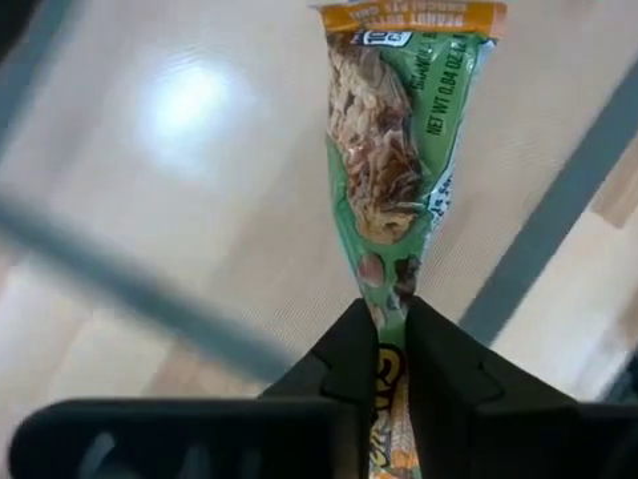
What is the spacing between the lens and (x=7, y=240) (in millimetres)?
218

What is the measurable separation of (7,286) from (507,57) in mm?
270

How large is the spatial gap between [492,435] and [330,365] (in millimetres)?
27

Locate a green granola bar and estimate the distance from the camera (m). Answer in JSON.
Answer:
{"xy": [391, 159], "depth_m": 0.087}

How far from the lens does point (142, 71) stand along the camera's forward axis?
20.6 cm

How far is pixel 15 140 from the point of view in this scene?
211mm

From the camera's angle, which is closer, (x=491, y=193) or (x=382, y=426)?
(x=382, y=426)

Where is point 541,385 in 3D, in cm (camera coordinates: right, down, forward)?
(3.3, 2.2, 6.1)

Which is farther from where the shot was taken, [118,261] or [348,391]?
[118,261]

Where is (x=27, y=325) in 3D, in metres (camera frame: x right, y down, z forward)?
(-0.146, 0.043, 0.225)

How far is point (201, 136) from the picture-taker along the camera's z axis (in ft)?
0.692

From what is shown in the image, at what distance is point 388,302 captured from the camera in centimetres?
9.0

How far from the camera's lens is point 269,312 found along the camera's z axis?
22.4cm

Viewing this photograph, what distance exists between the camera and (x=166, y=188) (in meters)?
0.215

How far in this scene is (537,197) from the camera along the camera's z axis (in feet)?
0.707

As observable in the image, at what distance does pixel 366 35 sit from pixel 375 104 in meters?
0.014

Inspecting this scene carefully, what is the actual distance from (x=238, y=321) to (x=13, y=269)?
0.111 metres

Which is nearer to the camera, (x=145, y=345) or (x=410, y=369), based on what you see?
(x=410, y=369)
